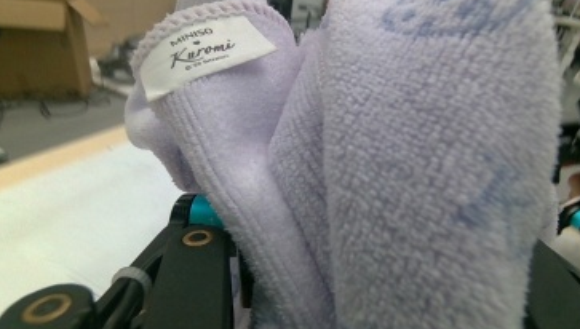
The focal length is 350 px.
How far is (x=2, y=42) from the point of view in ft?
5.77

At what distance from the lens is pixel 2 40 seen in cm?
175.3

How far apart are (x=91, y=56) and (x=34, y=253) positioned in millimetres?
2448

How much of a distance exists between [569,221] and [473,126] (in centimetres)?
28.0

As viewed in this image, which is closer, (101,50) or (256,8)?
(256,8)

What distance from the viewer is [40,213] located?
0.30 meters

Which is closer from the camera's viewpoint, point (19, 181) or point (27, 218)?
point (27, 218)

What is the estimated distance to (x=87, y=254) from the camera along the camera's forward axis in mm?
269

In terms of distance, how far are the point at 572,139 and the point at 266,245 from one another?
32.8 cm

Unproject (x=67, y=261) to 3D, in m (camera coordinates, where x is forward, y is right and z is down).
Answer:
(0.262, -0.166, 0.072)

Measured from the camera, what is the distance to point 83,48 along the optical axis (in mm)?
2045

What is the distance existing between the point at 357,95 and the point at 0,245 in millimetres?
318

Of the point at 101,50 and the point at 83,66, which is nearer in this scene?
the point at 83,66

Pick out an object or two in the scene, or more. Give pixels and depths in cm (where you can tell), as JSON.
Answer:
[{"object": "towel", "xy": [409, 174], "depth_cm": 5.7}, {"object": "white sewn-in label", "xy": [205, 55]}]

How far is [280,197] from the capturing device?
0.258 feet

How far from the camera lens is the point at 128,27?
97.64 inches

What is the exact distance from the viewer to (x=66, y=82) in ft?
6.44

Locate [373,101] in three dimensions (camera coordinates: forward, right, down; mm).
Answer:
(62, 15, -11)
